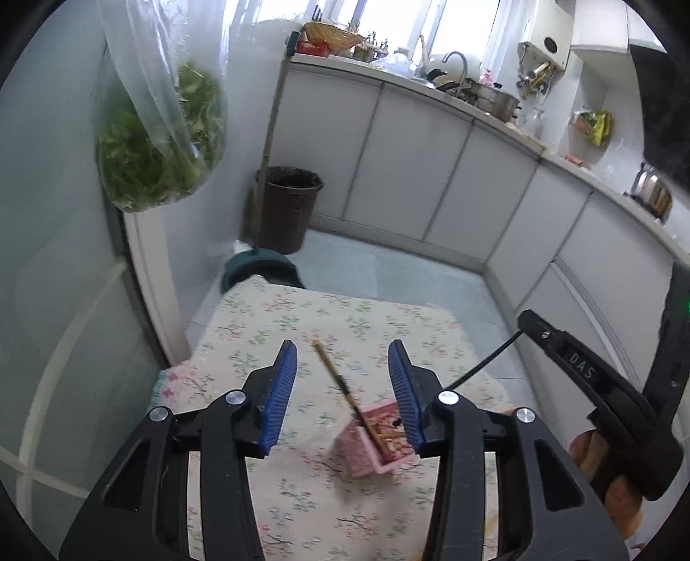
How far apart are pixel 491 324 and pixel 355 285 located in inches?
25.24

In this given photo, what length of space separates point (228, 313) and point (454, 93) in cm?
145.7

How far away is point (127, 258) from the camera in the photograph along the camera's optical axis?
226mm

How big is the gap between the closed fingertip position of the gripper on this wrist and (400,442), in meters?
0.216

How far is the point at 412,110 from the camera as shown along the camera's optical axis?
869mm

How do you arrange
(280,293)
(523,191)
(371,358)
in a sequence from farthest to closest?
(523,191) > (280,293) > (371,358)

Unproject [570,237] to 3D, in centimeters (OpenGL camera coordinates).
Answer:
(85.9, 17.2, -72.8)

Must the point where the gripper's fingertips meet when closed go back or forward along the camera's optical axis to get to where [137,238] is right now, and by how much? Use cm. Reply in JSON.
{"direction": "forward", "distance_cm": 10.2}

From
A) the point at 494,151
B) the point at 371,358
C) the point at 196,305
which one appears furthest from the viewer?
the point at 494,151

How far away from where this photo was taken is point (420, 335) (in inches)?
19.90

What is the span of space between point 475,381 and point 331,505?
0.343m

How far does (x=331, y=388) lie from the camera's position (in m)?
0.379

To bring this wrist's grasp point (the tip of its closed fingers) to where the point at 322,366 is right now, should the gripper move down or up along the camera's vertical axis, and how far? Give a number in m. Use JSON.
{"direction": "down", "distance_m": 0.097}

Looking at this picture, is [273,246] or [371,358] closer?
[371,358]

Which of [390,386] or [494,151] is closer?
[390,386]

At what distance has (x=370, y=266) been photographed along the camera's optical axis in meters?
1.143

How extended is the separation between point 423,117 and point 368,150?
27.2cm

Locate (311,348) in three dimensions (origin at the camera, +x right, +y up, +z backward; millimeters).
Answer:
(-54, -107, -424)

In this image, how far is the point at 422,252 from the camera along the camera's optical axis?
4.262 ft

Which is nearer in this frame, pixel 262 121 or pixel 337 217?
pixel 262 121

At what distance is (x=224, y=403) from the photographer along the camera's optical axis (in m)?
0.075

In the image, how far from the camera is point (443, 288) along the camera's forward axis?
1.164 meters

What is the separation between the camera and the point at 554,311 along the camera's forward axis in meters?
0.771

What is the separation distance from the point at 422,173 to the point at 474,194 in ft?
0.892

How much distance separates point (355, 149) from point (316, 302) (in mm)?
763

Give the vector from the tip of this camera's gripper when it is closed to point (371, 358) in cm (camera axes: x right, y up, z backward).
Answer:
(4.6, -9.4, -30.8)

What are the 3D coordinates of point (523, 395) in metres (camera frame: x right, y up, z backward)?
(0.673, -0.427, -0.770)
